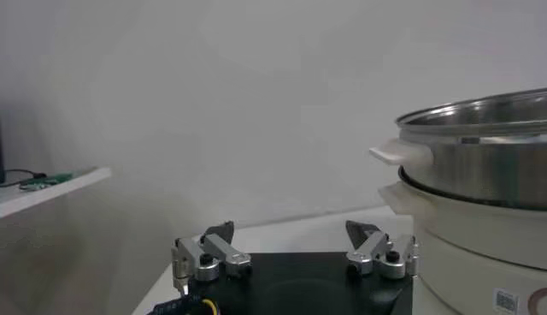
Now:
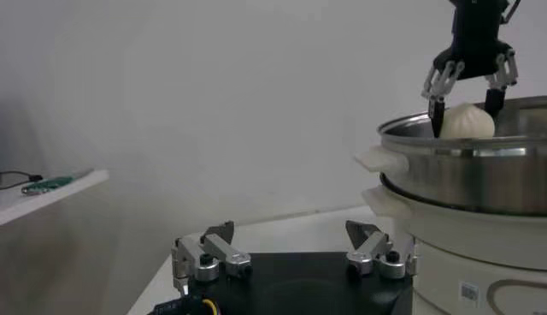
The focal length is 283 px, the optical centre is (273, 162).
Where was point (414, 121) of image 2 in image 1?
[436, 114]
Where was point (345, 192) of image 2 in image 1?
[357, 193]
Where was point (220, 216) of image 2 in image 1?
[226, 218]
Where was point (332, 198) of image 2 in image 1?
[343, 199]
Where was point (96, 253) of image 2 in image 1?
[99, 255]
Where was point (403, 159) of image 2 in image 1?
[426, 150]
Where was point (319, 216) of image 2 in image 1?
[329, 218]
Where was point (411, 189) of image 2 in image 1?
[434, 184]
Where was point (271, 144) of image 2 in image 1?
[279, 142]
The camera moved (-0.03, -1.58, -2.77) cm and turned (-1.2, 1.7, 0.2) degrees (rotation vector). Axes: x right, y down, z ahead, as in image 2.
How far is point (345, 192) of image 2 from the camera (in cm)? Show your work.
In image 1: (357, 193)
Lens distortion: small
Without the rotation = (357, 193) rotated by (1.2, -1.7, -0.2) degrees = (348, 187)
Parallax in y = 187 - 192 = -5 px, too small to triangulate
Estimated depth ~ 70.2 cm
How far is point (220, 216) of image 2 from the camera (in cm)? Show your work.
In image 1: (226, 218)
Lens distortion: small
Without the rotation = (226, 218) rotated by (1.2, -1.7, -0.2) degrees = (218, 212)
Parallax in y = 212 - 216 = -4 px, too small to triangulate
Estimated depth ~ 73.9 cm
